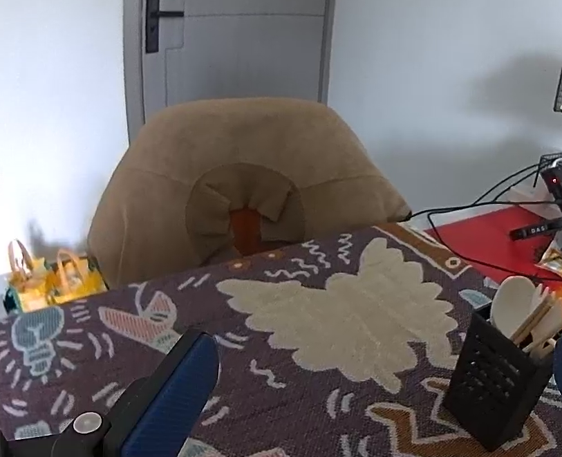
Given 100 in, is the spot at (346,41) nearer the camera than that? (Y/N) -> Y
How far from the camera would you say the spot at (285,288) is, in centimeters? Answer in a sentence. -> The distance between the lens and the spot at (285,288) is 54.0 cm.
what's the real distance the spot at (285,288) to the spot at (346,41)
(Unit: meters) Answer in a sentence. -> The 3D distance between the spot at (285,288) and the spot at (346,41) comes to 1.395 m.
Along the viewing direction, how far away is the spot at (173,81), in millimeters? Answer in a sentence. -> The estimated depth of the spot at (173,81) from the camera is 1579 mm.
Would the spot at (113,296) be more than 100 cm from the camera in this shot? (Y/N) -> N
